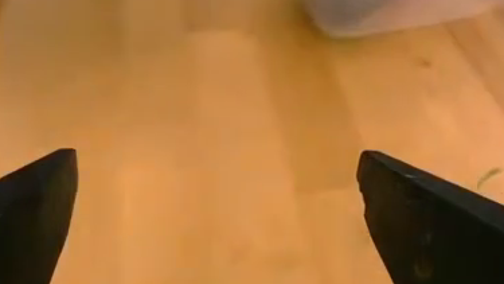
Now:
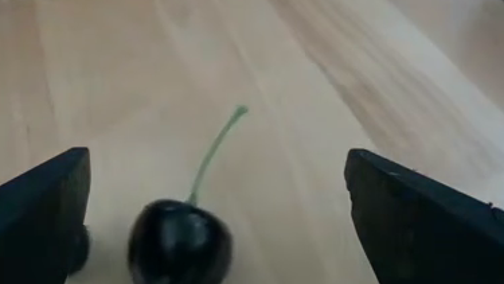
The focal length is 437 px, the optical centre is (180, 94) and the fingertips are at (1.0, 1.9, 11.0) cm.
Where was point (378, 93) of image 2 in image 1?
out of view
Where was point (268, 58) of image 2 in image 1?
[496, 142]
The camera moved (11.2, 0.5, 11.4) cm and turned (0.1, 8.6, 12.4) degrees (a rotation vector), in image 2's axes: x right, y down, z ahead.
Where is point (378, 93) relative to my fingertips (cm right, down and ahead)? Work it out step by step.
In image 1: out of view, so can't triangulate
Estimated depth: about 14.9 cm
Right of the camera = (x - centre x) * depth / focal length = (378 - 180) * 14.9 / 437 = 6.8 cm
Down from the camera = (y - centre y) * depth / focal length = (93 - 94) * 14.9 / 437 = 0.0 cm
From the fingertips = (right, down, depth) - fingertips = (6.8, 0.0, 14.9) - (1.0, 1.9, 11.0) = (5.8, -1.9, 3.9) cm
Between the fingers? no
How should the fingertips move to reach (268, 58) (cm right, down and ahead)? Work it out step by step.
In image 1: (496, 142)
Lens distortion: small
With the camera's turn undone = (496, 142) rotated by (-0.1, -8.6, -12.4) degrees = (408, 82)
Shift in x = 408 - 268 = 140 px
Pixels from centre = 408 - 180 = 228 px
Depth = (focal length * move right - pixels from centre * move ahead) / shift = (437 * 11.2 - 228 * 11.4) / 140 = (4894.4 - 2599.2) / 140 = 2295.2 / 140 = 16.4 cm
Right of the camera = (x - centre x) * depth / focal length = (268 - 180) * 16.4 / 437 = 3.3 cm
Down from the camera = (y - centre y) * depth / focal length = (58 - 94) * 16.4 / 437 = -1.4 cm
From the fingertips = (right, down, depth) - fingertips = (3.3, -1.4, 16.4) - (1.0, 1.9, 11.0) = (2.3, -3.3, 5.4) cm
Between the fingers? no
